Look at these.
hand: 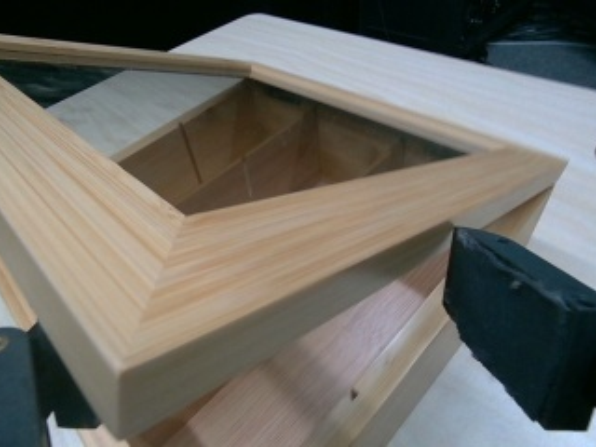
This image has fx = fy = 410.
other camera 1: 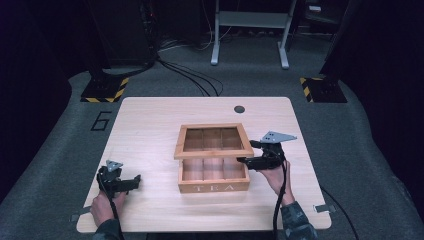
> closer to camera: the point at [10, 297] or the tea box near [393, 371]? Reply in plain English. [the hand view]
The tea box near [393, 371] is nearer the lens.
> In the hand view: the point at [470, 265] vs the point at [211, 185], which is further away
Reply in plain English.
The point at [211, 185] is further.
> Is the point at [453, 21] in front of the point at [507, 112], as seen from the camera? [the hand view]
No.
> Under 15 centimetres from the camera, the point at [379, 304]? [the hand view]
No.
